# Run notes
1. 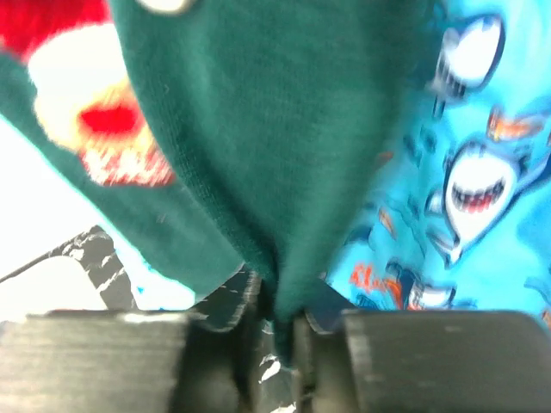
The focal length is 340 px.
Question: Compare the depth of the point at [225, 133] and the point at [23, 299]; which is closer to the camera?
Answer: point at [225, 133]

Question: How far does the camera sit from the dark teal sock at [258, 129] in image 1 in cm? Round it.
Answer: 11

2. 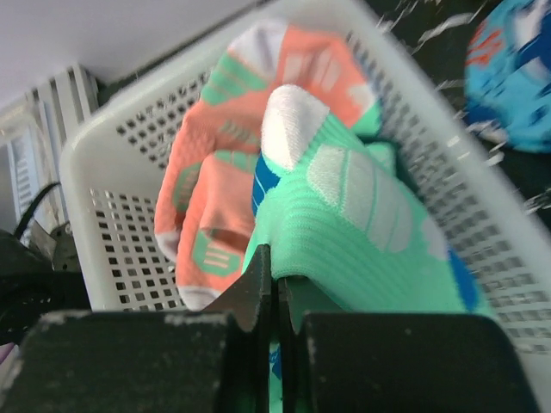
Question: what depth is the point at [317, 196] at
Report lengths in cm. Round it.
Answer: 13

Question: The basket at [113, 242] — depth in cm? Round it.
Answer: 26

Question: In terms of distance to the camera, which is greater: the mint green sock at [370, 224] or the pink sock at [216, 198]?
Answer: pink sock

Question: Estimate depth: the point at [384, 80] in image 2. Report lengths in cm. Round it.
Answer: 23

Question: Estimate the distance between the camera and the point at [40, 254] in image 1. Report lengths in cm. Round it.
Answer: 51

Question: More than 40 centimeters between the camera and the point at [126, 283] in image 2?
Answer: no

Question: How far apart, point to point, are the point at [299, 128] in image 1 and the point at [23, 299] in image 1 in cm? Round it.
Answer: 38

